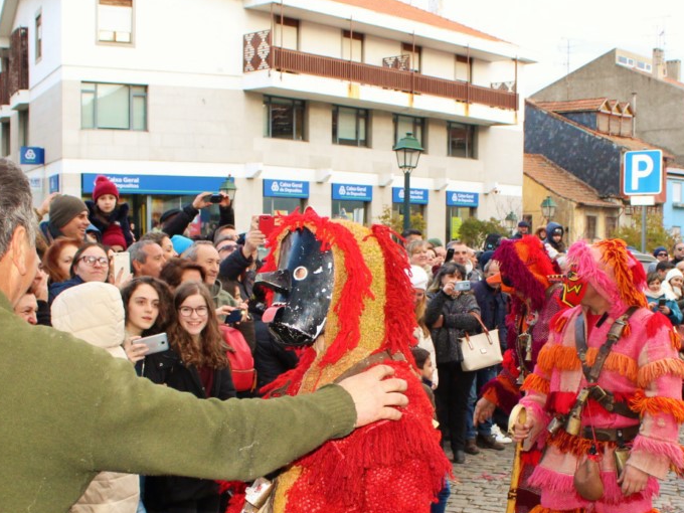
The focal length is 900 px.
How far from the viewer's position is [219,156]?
2908 centimetres

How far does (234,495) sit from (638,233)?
117ft

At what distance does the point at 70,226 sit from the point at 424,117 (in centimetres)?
2827

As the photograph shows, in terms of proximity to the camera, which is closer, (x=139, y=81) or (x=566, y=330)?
(x=566, y=330)

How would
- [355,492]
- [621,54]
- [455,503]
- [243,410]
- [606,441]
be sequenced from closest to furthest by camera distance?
1. [243,410]
2. [355,492]
3. [606,441]
4. [455,503]
5. [621,54]

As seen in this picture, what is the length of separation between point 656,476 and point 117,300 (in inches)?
109

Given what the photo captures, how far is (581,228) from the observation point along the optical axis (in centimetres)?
3912

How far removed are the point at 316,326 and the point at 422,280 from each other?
1.89 m

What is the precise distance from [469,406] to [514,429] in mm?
4433

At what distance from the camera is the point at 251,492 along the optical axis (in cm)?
255

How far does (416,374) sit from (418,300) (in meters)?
0.58

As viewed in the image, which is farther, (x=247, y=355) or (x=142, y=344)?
(x=247, y=355)

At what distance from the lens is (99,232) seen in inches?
341

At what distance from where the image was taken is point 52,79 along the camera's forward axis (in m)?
27.7

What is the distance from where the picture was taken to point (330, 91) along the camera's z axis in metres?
30.5

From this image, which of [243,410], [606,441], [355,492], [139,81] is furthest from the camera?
[139,81]

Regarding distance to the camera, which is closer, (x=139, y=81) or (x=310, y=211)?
(x=310, y=211)

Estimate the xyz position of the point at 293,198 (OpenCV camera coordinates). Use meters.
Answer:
(-1.64, -1.94, 30.82)

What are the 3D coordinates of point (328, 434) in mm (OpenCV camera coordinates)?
(-33, 431, 2154)

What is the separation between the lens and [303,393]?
2.42 metres

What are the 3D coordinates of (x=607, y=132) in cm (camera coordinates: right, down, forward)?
(1315, -613, 4461)

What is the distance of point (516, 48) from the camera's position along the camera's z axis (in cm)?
3639

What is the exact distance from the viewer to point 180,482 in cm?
487
